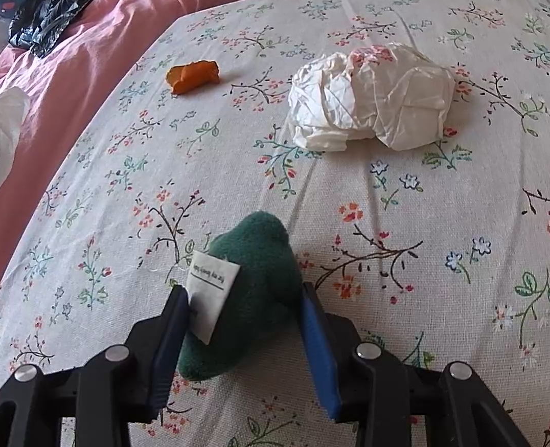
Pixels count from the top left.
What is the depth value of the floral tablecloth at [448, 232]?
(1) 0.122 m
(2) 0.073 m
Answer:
1
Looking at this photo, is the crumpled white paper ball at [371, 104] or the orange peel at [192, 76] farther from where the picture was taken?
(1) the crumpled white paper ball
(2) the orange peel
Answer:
2
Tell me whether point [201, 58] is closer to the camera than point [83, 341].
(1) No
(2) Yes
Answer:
1
